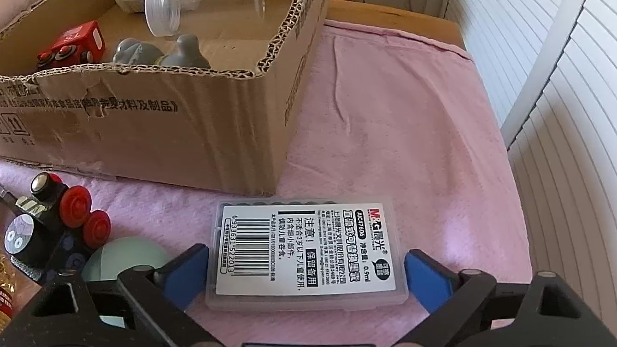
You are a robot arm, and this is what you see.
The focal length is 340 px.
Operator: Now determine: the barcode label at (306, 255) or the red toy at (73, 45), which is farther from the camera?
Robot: The farther one is the red toy.
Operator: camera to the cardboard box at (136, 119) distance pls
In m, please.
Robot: It's 0.133 m away.
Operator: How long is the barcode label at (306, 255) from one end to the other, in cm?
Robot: It measures roughly 7.8 cm.
